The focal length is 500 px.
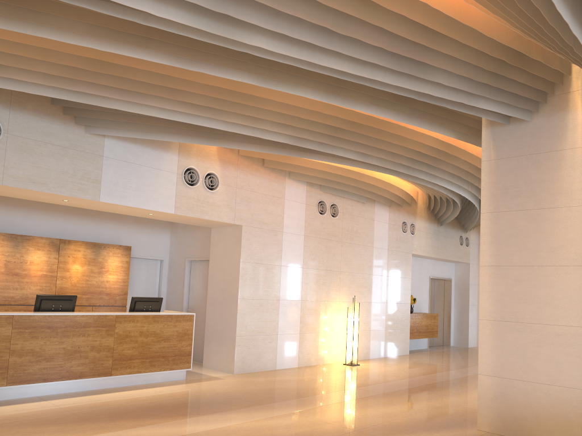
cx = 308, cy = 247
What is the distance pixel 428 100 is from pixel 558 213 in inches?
72.7

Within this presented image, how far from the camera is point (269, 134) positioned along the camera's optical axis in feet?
22.3

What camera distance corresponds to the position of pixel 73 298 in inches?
278

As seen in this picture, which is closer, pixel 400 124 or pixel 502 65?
pixel 502 65

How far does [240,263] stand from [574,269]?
17.6 ft

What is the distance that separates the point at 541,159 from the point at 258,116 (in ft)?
11.2

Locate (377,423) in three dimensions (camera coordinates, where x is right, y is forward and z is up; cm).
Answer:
(80, 584, -204)

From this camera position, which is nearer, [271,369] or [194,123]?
[194,123]

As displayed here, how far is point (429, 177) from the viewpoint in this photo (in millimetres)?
8807

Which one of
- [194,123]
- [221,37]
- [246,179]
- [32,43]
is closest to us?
[221,37]

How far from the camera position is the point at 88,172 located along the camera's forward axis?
6.92 meters

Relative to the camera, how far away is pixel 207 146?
840cm

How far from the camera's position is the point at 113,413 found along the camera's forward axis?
575 centimetres

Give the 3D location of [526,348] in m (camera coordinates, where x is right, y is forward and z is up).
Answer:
(2.37, 5.47, -1.10)

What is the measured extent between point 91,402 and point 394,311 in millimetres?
7910

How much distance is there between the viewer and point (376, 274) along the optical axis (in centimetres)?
1195

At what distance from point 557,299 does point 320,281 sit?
18.6ft

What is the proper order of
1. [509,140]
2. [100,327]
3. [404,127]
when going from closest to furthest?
[509,140] < [100,327] < [404,127]

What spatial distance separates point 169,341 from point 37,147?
10.9 feet

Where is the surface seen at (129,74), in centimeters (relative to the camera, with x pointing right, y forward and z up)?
(-199, 560, 192)

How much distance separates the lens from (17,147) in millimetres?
6259

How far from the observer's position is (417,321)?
523 inches

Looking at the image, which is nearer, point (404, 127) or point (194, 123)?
point (194, 123)
